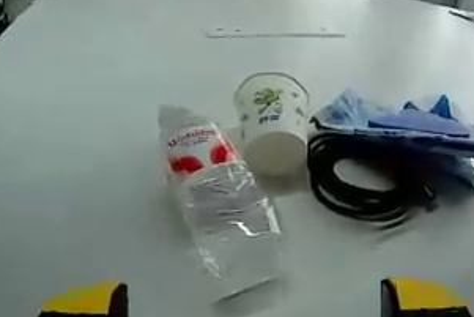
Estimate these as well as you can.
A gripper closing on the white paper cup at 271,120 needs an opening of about 58 mm.
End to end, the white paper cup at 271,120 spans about 97 mm.
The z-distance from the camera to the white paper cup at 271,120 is 268 mm.
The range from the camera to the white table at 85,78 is 414 mm.
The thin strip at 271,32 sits 625 mm from the camera.
